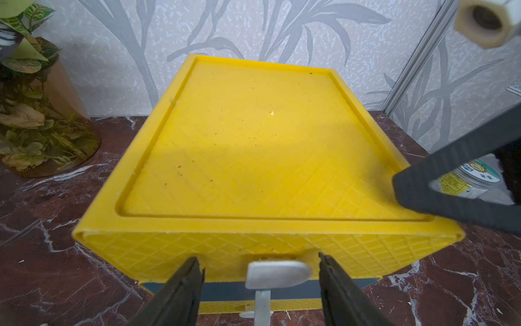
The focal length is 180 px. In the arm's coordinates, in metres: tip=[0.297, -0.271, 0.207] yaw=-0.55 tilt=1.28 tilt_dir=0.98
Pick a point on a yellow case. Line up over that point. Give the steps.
Yellow case: at (257, 166)
Spot straight below the gripper: (259, 265)
Offset right in the picture ~ -0.004 m
Offset up in the picture ~ 0.046 m
Picture right, in the arm's axes = (cos(yaw), sin(yaw)) = (cos(-0.55), sin(-0.55)) = (0.853, -0.523)
Picture up, in the arm's axes = (-sin(yaw), cos(yaw)) = (0.523, 0.853)
Move = offset right * picture right + offset up * picture up = -0.004 * (0.853, -0.523) + 0.046 * (0.523, 0.853) = (0.021, 0.041) m
Target = tip + move = (0.297, -0.271) + (0.021, 0.041) = (0.318, -0.230) m
Length of the move = sqrt(0.021**2 + 0.041**2) = 0.046 m
Lined up already (within 0.02 m)? 0.046 >= 0.02, so no
